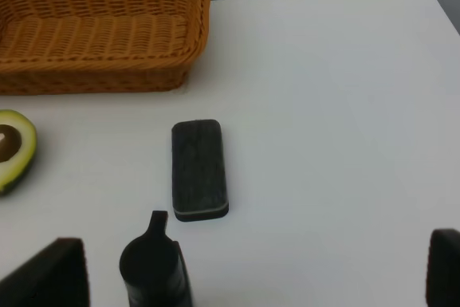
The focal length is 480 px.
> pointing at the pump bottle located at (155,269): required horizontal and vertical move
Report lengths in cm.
4.9 cm left, 8.6 cm down
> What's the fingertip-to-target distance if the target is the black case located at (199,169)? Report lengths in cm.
about 33.0 cm
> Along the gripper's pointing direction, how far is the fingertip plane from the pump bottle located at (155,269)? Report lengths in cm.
about 10.8 cm
